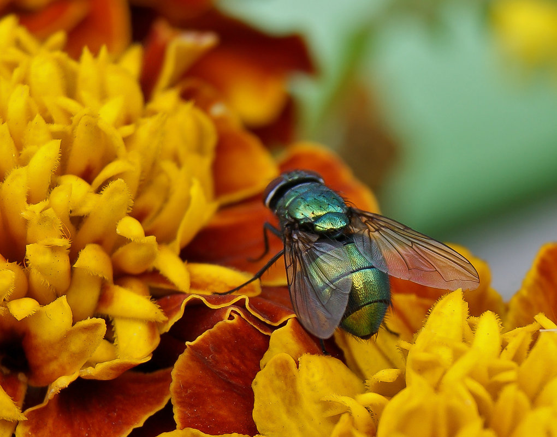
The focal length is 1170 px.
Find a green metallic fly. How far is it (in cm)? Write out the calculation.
Position in the image: (349, 257)
Edge pixels: (266, 223), (473, 288)
Apparent size = √((473 - 266)² + (288 - 223)²) = 217 px
True size ≈ 1.1 cm
Depth = focal length · true size / apparent size = 1170 · 1.1 / 217 = 5.9 cm
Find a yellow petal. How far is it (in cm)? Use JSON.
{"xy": [58, 342], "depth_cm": 5.5}
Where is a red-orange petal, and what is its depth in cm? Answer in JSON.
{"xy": [218, 379], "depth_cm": 5.5}
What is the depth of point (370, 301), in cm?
5.6
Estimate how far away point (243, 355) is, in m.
0.055
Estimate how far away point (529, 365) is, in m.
0.052
